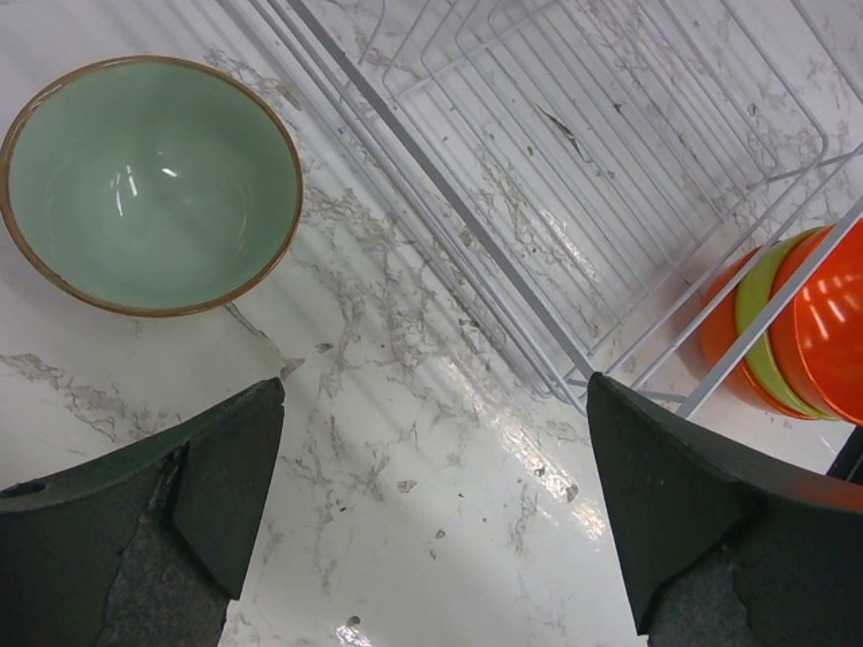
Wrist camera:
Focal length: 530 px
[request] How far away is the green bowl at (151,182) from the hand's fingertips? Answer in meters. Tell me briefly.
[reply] Around 0.228 m to the green bowl at (151,182).
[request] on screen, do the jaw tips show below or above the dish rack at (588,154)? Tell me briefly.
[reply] The jaw tips appear below the dish rack at (588,154) in the photo.
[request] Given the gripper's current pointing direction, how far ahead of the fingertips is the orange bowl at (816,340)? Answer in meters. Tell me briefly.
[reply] About 0.105 m, forward only.
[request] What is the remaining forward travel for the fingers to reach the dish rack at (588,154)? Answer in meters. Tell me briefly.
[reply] Estimated 0.247 m.
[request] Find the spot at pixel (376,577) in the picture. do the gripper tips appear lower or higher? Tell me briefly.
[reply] In the picture, the gripper tips appear higher than the spot at pixel (376,577).
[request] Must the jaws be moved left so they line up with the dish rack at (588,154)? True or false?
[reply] false
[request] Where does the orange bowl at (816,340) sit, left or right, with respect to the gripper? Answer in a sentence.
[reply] I'd say right.
